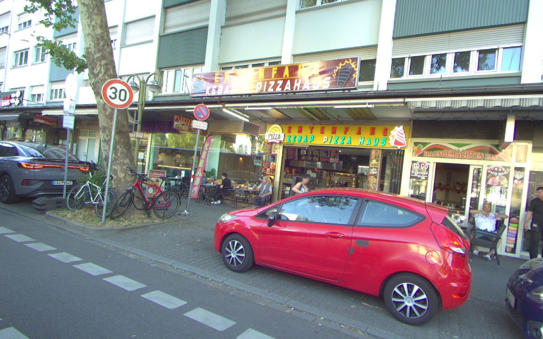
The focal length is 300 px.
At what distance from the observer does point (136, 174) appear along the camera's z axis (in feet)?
22.6

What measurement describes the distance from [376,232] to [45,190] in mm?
8264

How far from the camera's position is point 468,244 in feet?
11.5

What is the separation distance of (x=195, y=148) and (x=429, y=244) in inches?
798

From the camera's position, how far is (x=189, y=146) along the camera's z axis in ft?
70.2

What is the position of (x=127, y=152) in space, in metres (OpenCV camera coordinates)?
(-3.24, -0.38, 6.86)

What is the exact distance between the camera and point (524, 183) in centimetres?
739

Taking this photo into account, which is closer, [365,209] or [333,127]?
[365,209]

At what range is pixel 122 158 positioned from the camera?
6913 millimetres

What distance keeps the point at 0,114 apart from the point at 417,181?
24.1m

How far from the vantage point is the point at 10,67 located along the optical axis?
2426 cm

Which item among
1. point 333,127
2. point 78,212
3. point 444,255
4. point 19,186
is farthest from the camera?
point 333,127

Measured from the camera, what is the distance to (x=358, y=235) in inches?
148

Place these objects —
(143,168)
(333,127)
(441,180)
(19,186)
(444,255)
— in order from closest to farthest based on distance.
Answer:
(444,255) → (19,186) → (333,127) → (441,180) → (143,168)

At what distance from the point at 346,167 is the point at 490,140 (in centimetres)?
811

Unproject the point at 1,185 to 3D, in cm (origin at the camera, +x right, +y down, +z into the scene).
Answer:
(-700, 39, 791)

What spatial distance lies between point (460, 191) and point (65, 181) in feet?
46.3

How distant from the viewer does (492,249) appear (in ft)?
21.6

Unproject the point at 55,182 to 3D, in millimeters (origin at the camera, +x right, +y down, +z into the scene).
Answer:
(-5753, 340, 8094)

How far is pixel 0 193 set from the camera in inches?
315

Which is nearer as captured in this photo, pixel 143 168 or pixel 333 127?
pixel 333 127

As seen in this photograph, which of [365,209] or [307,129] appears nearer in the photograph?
[365,209]

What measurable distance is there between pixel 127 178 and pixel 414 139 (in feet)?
25.8
